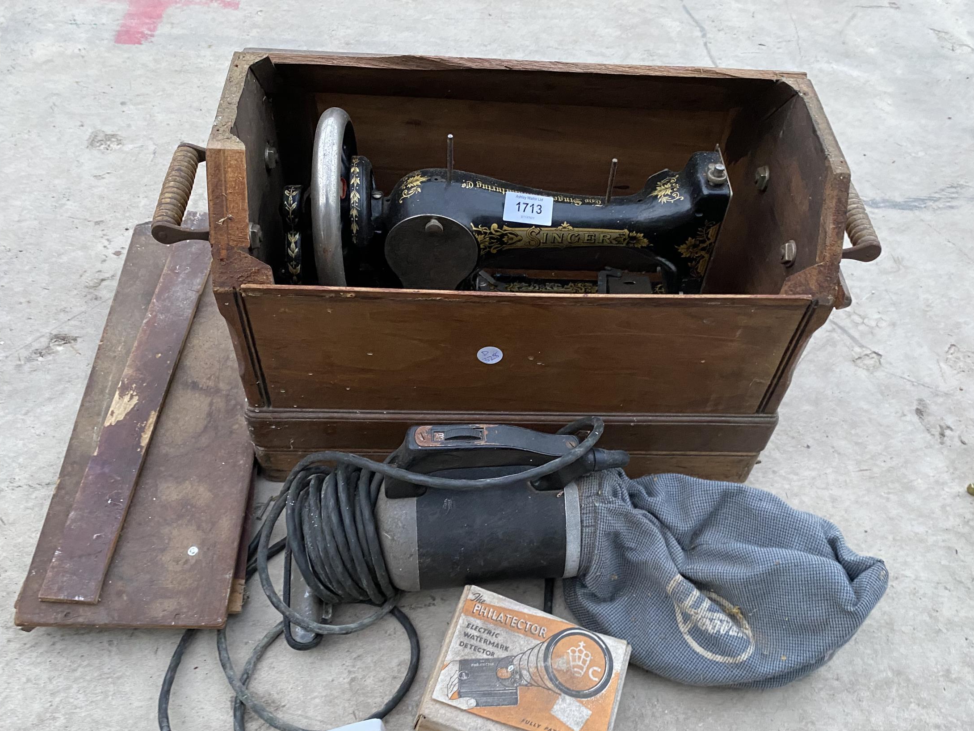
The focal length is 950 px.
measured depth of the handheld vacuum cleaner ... 684 mm
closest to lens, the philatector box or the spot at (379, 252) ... The philatector box
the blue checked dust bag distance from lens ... 693 mm
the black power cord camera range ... 671 mm
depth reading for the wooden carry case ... 682 mm
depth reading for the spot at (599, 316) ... 664 mm
